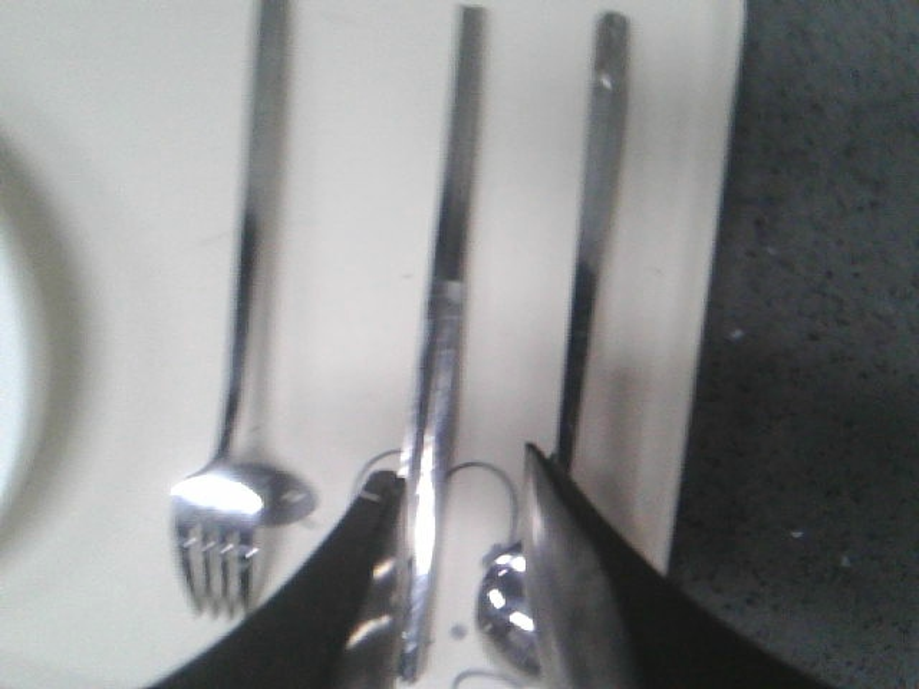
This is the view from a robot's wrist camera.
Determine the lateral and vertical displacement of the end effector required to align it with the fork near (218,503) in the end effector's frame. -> left: 7.0 cm; down: 4.5 cm
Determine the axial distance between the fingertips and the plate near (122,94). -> roughly 12.5 cm
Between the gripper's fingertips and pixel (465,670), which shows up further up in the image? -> the gripper's fingertips
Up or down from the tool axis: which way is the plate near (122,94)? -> up
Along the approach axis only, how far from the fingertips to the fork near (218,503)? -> roughly 7.1 cm
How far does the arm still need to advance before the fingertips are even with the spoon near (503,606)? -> roughly 6.1 cm
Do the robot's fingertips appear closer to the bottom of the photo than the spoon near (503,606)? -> no
